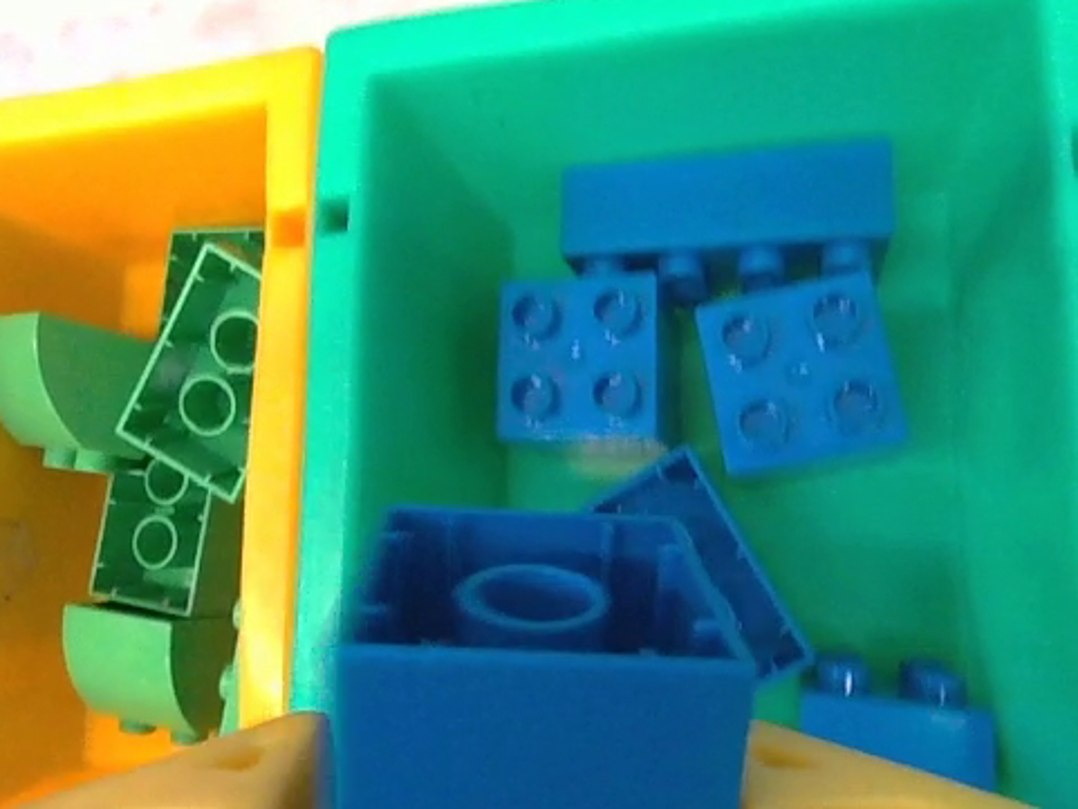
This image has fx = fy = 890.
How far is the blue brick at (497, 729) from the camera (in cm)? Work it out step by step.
Actual span: about 3.1 cm
Endpoints: (335, 729), (747, 729)
Apparent span = 747 - 335 = 412 px
Distance = focal length * actual span / apparent span = 890 * 3.1 / 412 = 6.7 cm
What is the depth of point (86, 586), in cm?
24.3
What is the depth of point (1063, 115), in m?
0.12
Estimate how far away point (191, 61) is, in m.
0.27
